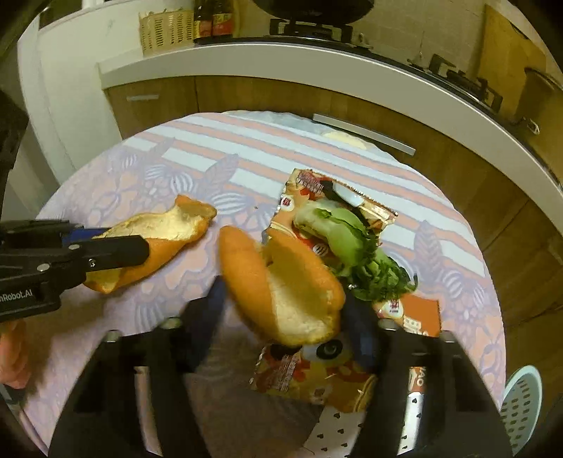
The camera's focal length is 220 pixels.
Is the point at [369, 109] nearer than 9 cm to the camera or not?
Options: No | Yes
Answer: No
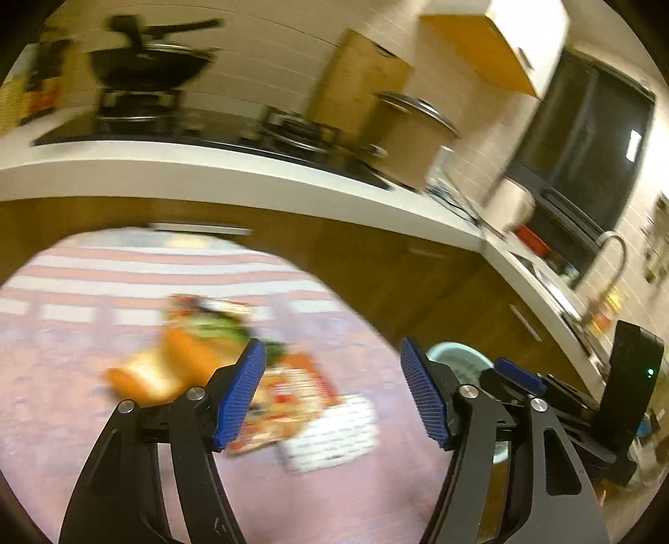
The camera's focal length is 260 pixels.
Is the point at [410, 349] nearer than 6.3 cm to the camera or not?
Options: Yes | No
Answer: No
